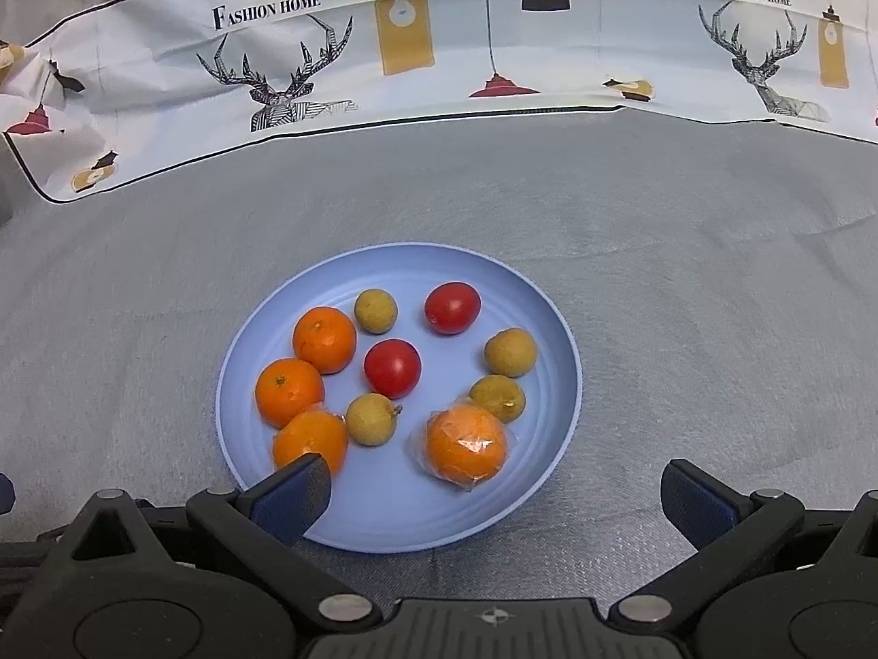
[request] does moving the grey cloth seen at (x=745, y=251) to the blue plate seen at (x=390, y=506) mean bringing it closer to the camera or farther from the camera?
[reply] closer
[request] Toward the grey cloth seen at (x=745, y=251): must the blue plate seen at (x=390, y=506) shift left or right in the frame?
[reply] right
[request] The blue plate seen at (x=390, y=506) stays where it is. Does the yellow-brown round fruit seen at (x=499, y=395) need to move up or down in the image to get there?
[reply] down
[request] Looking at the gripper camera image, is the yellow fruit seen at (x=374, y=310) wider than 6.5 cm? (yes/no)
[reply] No.
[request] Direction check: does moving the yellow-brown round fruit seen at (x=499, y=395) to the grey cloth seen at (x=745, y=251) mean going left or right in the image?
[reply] right
